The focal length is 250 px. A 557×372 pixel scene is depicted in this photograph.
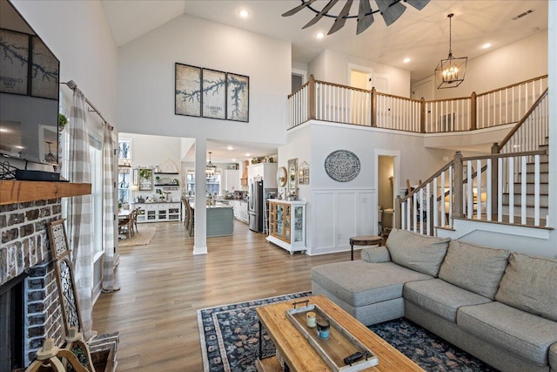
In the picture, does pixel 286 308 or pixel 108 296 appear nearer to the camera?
pixel 286 308

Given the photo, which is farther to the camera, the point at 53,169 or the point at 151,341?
the point at 151,341

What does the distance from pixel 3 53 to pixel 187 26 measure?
17.4 feet

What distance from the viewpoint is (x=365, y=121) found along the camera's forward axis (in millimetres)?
6336

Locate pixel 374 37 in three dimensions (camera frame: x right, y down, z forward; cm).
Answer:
(247, -382, 653)

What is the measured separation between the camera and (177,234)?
294 inches

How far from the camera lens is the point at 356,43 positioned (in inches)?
269

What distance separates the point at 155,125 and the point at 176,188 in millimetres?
5705

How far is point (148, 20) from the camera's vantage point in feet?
15.9

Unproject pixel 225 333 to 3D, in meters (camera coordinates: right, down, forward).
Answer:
(-0.53, 1.47, 2.54)

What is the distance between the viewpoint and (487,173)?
3318mm

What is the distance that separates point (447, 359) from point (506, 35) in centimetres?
790

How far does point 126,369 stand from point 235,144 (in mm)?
5132

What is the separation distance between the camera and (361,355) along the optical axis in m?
1.48

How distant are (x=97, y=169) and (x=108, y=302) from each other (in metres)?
1.98

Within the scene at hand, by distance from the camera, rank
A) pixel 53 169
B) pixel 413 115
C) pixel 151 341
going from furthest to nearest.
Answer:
pixel 413 115 → pixel 151 341 → pixel 53 169

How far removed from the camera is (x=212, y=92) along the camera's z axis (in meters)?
5.79

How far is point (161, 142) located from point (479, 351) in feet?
35.7

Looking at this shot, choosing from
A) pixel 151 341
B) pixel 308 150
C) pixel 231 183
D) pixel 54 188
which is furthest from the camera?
pixel 231 183

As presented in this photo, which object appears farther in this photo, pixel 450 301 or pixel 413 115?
pixel 413 115

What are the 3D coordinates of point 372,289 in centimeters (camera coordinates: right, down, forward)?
(95, 105, 258)

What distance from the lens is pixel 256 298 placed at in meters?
3.32

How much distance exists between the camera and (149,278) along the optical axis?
13.3 feet
